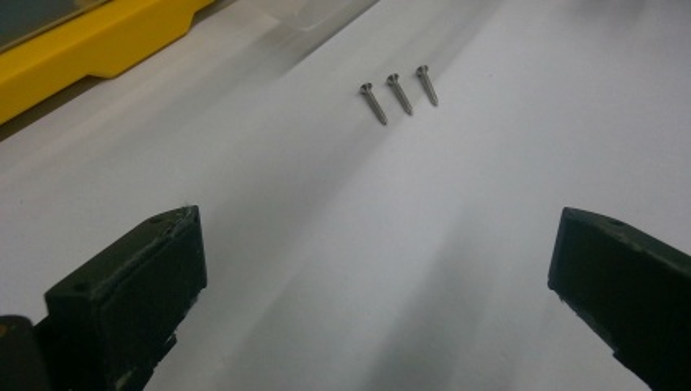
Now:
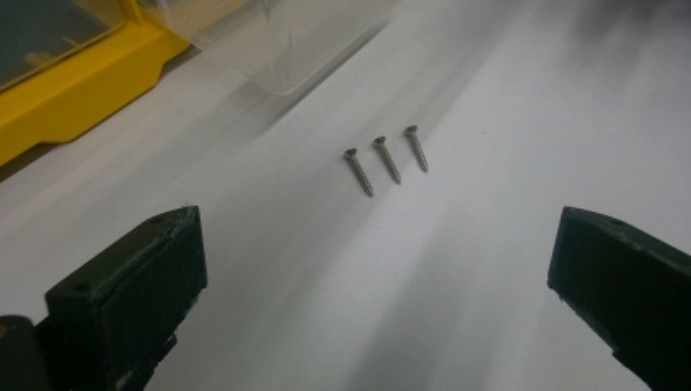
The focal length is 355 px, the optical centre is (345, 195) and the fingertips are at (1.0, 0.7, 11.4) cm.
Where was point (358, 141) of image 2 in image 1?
[373, 79]
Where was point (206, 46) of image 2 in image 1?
out of view
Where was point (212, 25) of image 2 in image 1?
out of view
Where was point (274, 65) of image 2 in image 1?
[298, 13]
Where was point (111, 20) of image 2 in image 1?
out of view
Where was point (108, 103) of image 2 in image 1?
[145, 45]
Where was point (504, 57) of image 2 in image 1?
[512, 10]
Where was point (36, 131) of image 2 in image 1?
[85, 63]
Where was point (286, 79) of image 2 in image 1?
[311, 16]
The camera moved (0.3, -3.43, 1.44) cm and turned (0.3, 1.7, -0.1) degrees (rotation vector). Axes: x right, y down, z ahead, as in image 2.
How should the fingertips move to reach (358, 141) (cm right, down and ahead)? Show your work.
Match in image 1: (373, 79)
Lens distortion: small
Corrected for the turn = (373, 79) rotated by (-0.3, -1.7, 0.1) degrees = (363, 81)
Parallax in y = 81 - 141 = -60 px
Pixels from centre = 81 - 195 = -114 px
Depth = (focal length * move down - pixels from centre * move ahead) / parallax = (355 * (-3.43) - (-114) * 1.44) / (-60) = (-1217.65 - (-164.16)) / (-60) = -1053.49 / (-60) = 17.6 cm
Right of the camera = (x - centre x) * depth / focal length = (358 - 345) * 17.6 / 355 = 0.6 cm
Down from the camera = (y - centre y) * depth / focal length = (141 - 195) * 17.6 / 355 = -2.7 cm
Offset = (right, down, depth) - fingertips = (0.6, -2.7, 17.6) - (1.0, 0.7, 11.4) = (-0.4, -3.4, 6.2) cm
Between the fingers? no
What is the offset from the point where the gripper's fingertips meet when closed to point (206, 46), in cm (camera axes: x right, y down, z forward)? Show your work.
Match in image 1: out of view, so can't triangulate
Depth ~ 15.7 cm
Right of the camera = (x - centre x) * depth / focal length = (206 - 345) * 15.7 / 355 = -6.1 cm
Down from the camera = (y - centre y) * depth / focal length = (46 - 195) * 15.7 / 355 = -6.6 cm
Offset = (right, down, depth) - fingertips = (-6.1, -6.6, 15.7) - (1.0, 0.7, 11.4) = (-7.1, -7.3, 4.3) cm
Between the fingers? no
